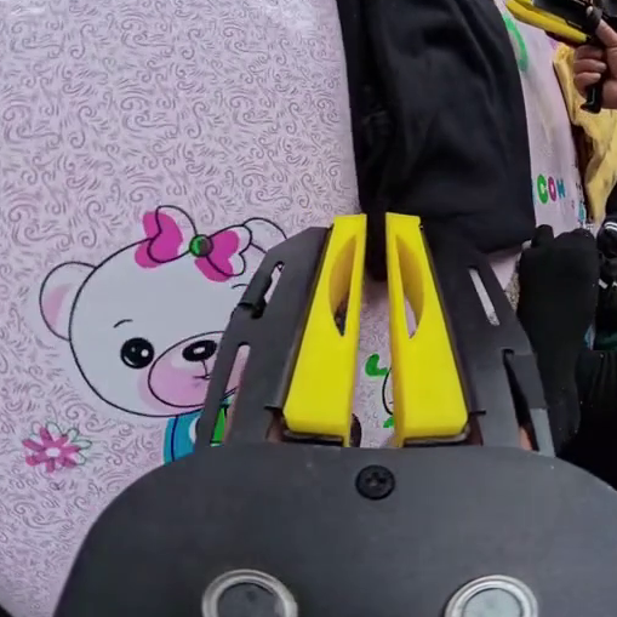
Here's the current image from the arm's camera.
Which sits closer to the camera, pixel (236,226) or pixel (352,110), in this frame? pixel (236,226)
How much is the distance from pixel (352,110) to the pink cartoon-print mat at (81,93), in inches? 5.2
Tell me if the pink cartoon-print mat at (81,93) is beyond 2 inches from the camera. yep
Depth check: which is nearer the camera, pixel (496,116) or pixel (195,103)? pixel (195,103)
